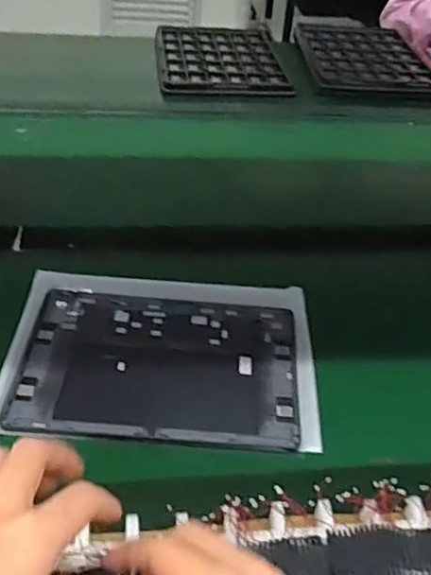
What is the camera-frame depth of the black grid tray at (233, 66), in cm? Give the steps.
Edges: (156, 68), (283, 68)
Physical span across the line of sight ≈ 24.1 cm
Span in pixels = 283 − 156 = 127 px
Focal length ≈ 600 px
Depth = focal length × physical span ÷ span in pixels = 600 × 24.1 ÷ 127 = 113.9 cm
